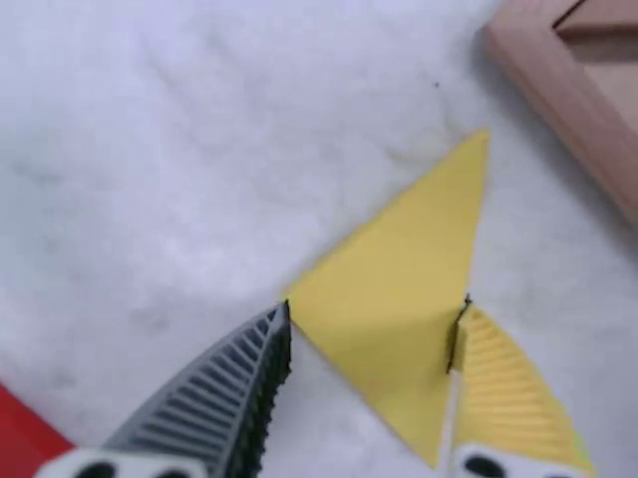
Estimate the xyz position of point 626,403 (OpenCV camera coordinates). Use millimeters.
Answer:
(85, 45, 123)

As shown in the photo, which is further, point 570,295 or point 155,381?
point 155,381

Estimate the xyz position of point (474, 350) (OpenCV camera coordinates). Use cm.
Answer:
(3.6, 2.6, 10.5)

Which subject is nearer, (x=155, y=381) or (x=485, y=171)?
(x=485, y=171)

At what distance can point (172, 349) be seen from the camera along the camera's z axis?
134 mm

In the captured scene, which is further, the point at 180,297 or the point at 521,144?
the point at 180,297

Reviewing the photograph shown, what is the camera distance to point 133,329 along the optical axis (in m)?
0.13

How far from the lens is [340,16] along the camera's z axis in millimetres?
103

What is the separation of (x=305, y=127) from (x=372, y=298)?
0.05 m

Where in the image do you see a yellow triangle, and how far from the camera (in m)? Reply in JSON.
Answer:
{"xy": [400, 299], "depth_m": 0.115}

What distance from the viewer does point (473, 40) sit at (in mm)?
102

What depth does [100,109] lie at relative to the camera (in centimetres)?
11.5

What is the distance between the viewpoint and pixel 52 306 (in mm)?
134

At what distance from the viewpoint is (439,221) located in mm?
109

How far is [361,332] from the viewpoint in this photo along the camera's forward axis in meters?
0.12

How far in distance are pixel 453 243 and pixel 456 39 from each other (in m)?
0.05

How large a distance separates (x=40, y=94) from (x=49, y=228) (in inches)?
1.42

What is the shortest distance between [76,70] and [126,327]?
71 millimetres
